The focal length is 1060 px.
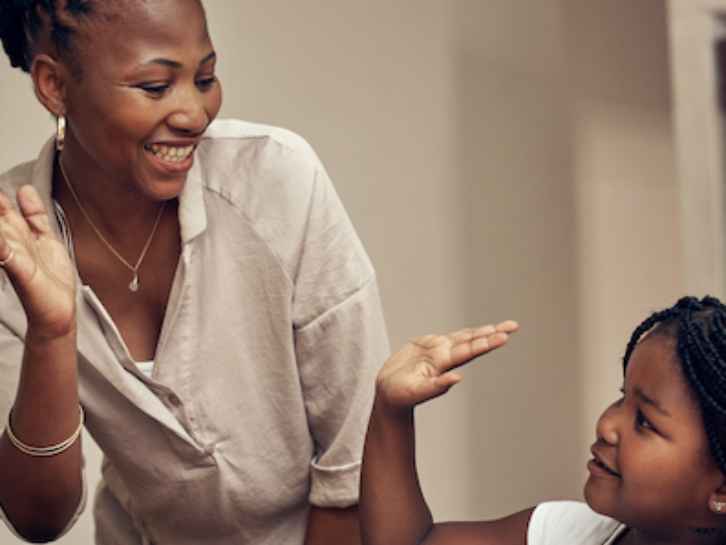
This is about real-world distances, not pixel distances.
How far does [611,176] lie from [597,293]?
53cm

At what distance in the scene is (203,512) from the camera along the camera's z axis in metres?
1.29

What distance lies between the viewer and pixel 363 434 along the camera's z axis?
127 centimetres

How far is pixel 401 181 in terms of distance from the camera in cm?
362

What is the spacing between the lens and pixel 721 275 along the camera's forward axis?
3312 millimetres

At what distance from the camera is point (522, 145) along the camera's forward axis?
417cm

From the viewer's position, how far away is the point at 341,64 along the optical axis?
3.44 meters

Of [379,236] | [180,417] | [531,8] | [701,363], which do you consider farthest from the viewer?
[531,8]

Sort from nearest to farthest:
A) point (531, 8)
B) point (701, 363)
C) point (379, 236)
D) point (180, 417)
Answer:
point (701, 363) < point (180, 417) < point (379, 236) < point (531, 8)

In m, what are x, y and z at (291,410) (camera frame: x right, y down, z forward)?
(-0.09, 0.17, 1.29)

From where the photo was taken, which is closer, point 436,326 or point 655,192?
point 436,326

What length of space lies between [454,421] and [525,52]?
1.53 m

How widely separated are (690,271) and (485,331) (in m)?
2.61

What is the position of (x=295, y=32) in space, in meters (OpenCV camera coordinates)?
(-0.21, -0.74, 3.32)

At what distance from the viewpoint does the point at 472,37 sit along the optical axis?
13.0 feet

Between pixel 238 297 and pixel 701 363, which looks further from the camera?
pixel 238 297

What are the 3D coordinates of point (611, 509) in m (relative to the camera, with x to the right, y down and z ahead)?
(0.20, 0.19, 0.84)

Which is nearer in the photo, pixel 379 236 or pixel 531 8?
pixel 379 236

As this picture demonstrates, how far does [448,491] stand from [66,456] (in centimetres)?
273

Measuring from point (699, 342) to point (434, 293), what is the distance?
2.89m

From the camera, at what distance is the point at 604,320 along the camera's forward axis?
452cm

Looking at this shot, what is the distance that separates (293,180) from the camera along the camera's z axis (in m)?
1.28

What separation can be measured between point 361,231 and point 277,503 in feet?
7.20
